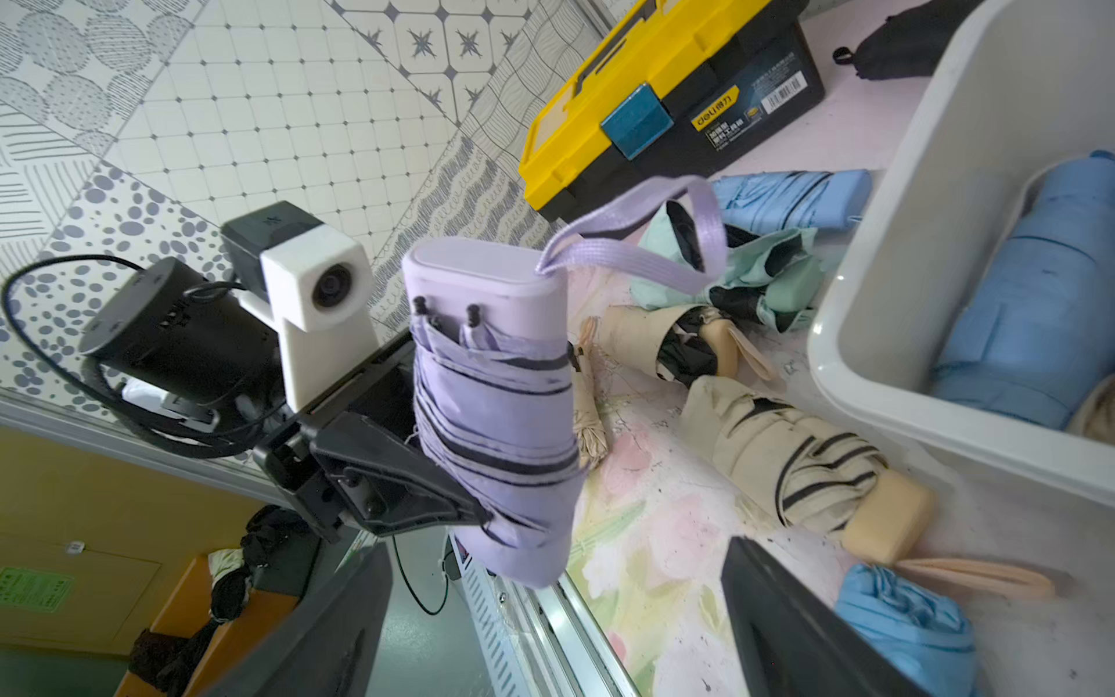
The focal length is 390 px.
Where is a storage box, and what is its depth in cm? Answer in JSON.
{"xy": [698, 76], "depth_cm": 41.1}
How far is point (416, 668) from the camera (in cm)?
49.7
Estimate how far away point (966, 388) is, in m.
0.189
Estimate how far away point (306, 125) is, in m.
0.602
